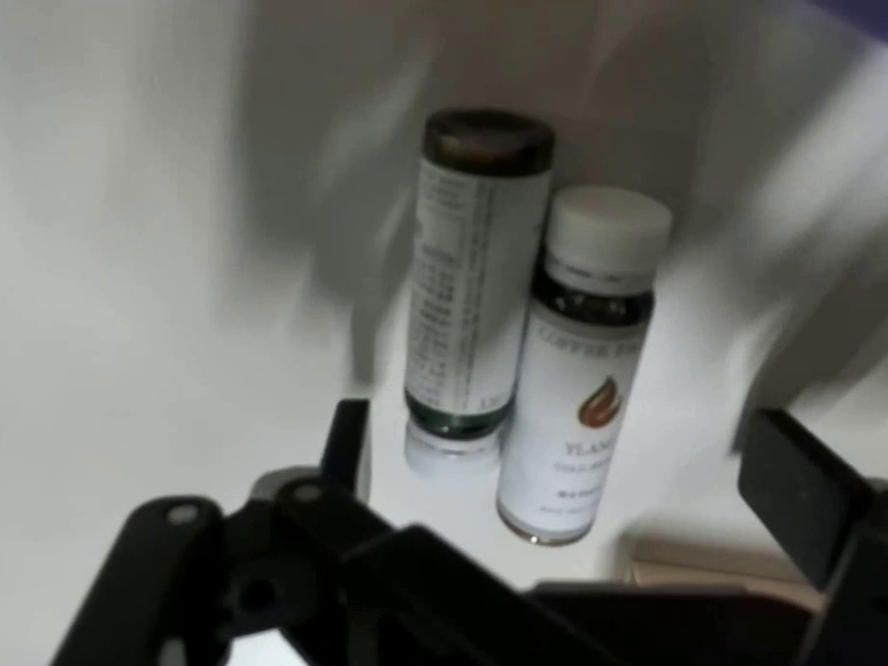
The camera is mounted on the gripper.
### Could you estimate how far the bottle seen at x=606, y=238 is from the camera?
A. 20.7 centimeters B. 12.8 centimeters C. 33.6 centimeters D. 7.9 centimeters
B

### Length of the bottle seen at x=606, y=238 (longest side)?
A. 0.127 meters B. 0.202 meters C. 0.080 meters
C

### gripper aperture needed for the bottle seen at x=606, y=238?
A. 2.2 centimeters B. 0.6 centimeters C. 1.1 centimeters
A

